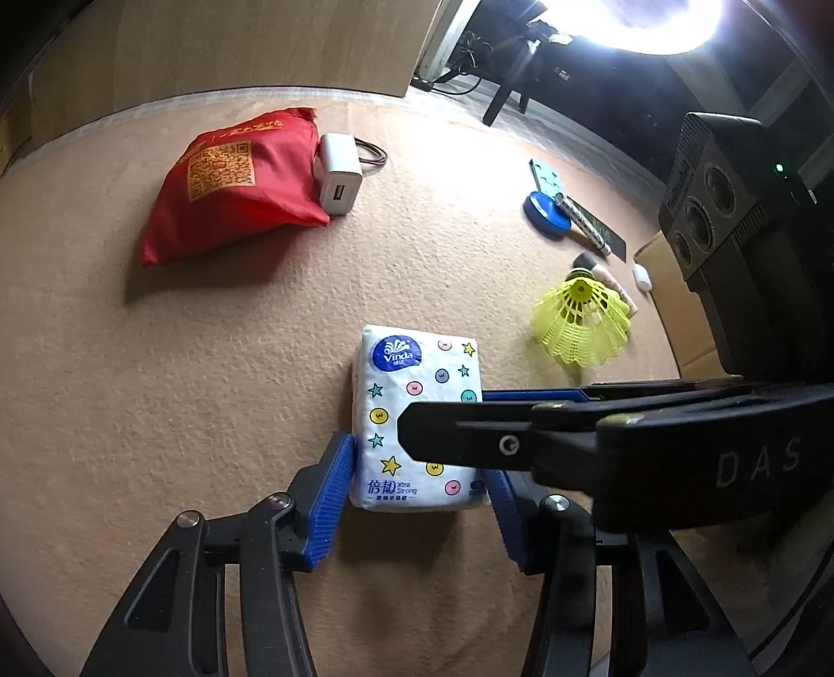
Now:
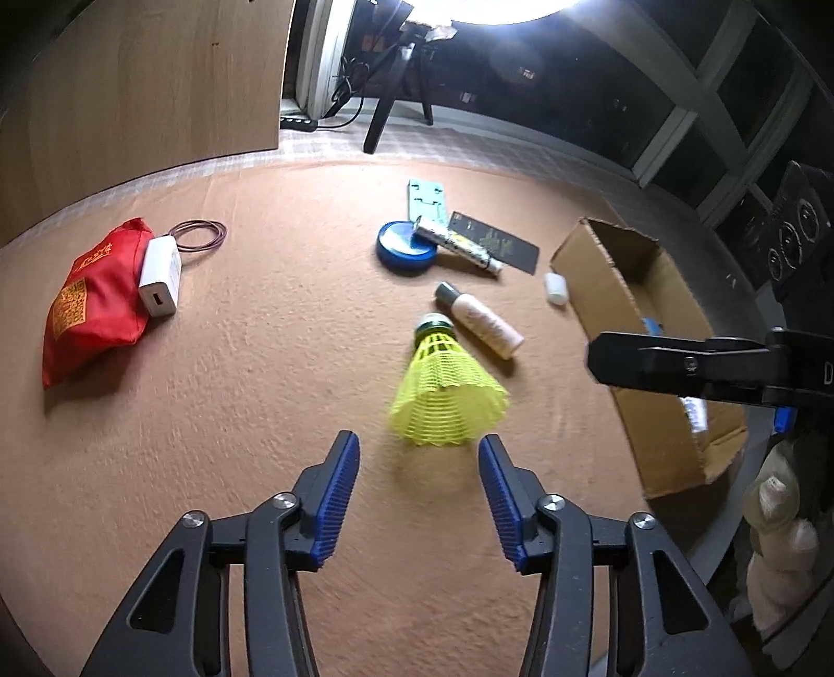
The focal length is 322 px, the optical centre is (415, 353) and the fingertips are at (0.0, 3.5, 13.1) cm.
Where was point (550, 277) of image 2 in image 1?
[637, 268]
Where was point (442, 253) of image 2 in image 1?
[574, 228]
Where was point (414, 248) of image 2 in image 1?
[556, 218]
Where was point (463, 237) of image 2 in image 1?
[587, 219]
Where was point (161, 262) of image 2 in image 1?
[348, 155]
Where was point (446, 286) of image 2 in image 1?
[586, 255]
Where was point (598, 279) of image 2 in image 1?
[672, 280]
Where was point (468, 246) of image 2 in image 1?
[591, 227]
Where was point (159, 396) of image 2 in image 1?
[340, 294]
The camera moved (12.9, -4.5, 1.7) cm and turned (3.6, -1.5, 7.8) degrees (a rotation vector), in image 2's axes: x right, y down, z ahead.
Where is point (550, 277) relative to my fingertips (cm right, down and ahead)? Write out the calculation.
In image 1: (637, 268)
Lens distortion: too large to triangulate
Estimated depth ≈ 29.9 cm
Right of the camera ≈ 13.6 cm
Down from the camera ≈ -7.6 cm
From the fingertips = (right, down, depth) − fingertips = (13.6, -7.6, 29.9) − (0.0, 3.5, 13.1) = (13.6, -11.1, 16.8) cm
Is that point where the fingertips would close? no
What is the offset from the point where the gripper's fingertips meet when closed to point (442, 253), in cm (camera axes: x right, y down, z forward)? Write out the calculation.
In image 1: (574, 228)
Lens distortion: too large to triangulate
Estimated depth ≈ 28.4 cm
Right of the camera ≈ 2.5 cm
Down from the camera ≈ -9.1 cm
From the fingertips = (right, down, depth) − fingertips = (2.5, -9.1, 28.4) − (0.0, 3.5, 13.1) = (2.5, -12.6, 15.3) cm
Is that point where the fingertips would close? no
